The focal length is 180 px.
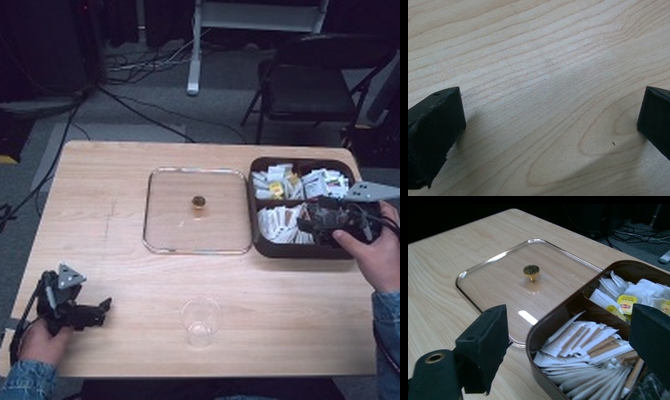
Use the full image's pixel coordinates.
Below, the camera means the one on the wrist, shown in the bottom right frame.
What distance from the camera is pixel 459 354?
2.67 inches

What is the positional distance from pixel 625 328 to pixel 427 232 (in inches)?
29.15

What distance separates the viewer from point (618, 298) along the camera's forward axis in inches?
10.64

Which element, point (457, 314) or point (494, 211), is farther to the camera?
point (494, 211)

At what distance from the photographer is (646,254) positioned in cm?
155.5

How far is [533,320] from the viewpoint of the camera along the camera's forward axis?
0.304m

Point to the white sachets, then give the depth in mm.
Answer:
(585,347), 224 mm

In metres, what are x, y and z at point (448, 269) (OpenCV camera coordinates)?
(-0.205, -0.074, 0.421)

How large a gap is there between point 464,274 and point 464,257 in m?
0.074

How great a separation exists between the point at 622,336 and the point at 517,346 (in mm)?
153

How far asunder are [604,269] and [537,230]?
1.014 ft

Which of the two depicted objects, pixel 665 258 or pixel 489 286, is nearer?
pixel 489 286

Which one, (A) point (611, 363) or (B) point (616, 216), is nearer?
(A) point (611, 363)

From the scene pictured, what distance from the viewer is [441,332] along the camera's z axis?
0.302 metres

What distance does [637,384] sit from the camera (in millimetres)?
180

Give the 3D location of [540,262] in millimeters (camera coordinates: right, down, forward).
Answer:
(4, -93, 418)

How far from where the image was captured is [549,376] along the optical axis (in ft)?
0.619

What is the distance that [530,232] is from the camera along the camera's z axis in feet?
1.722
